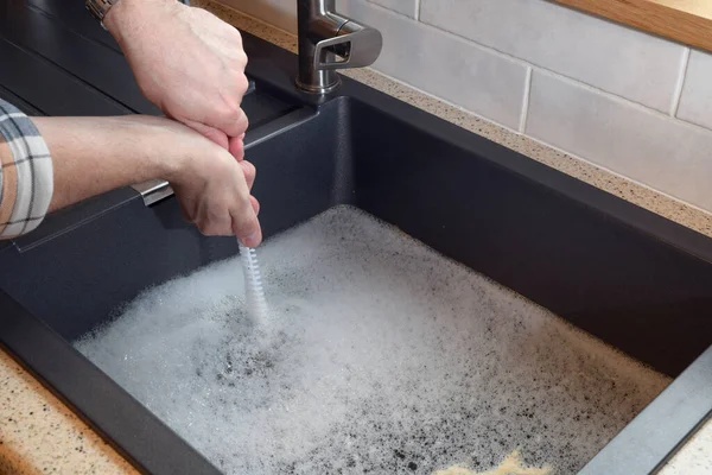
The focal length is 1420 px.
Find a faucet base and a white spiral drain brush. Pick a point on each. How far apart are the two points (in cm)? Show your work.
Faucet base: pixel (318, 87), depth ≈ 167.0 cm
White spiral drain brush: pixel (253, 283), depth ≈ 152.4 cm
Offset in the image plane ≈ 23.5 cm
Depth offset = 167.0 - 152.4 = 14.6 cm
Straight-line distance = √(offset in the image plane² + depth offset²) = √(23.5² + 14.6²) = 27.7 cm
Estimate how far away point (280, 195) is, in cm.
166.0
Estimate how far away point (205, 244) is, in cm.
159.5
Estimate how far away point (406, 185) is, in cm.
165.3
